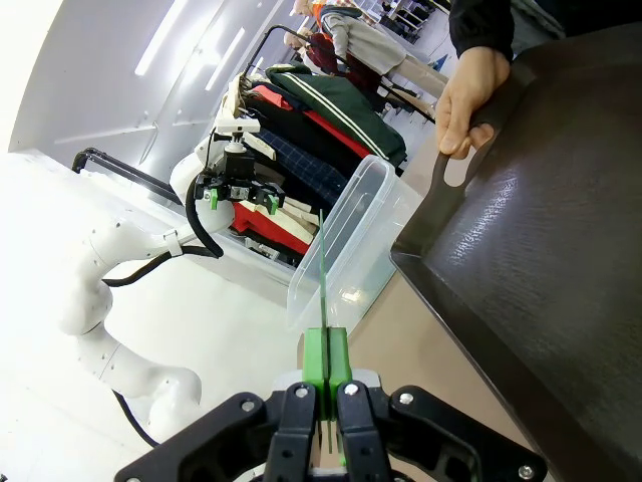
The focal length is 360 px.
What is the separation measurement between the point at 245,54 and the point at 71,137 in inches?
148.74

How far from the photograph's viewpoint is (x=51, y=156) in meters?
1.991

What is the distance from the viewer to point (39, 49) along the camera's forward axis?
51.19 inches

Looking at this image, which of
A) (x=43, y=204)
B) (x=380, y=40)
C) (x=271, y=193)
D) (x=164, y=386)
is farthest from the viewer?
(x=380, y=40)

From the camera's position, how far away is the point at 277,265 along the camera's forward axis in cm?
222.9

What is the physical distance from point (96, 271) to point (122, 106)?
8.860 feet

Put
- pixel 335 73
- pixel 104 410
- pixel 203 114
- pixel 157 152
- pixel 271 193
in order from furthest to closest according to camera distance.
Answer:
pixel 203 114
pixel 157 152
pixel 335 73
pixel 104 410
pixel 271 193

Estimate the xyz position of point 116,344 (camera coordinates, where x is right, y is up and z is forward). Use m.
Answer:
(-0.477, -0.226, 0.735)

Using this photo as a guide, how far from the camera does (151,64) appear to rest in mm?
2766

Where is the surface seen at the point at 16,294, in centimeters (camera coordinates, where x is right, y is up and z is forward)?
(-152.9, -23.3, 134.9)

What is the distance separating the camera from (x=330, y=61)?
2823mm

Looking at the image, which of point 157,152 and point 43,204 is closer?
point 43,204

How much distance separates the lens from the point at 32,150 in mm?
1723

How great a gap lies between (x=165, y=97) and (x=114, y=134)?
0.889 m

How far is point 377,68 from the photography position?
2.672 meters

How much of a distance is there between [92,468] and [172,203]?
1.781 metres

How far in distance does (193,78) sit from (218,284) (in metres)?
3.215

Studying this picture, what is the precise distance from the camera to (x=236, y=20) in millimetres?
3960

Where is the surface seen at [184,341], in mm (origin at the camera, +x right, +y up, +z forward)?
(-728, -497, 1793)

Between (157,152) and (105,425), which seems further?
(157,152)

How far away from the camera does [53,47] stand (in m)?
1.425

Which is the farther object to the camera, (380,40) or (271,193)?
(380,40)

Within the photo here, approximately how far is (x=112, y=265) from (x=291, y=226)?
1.213 metres
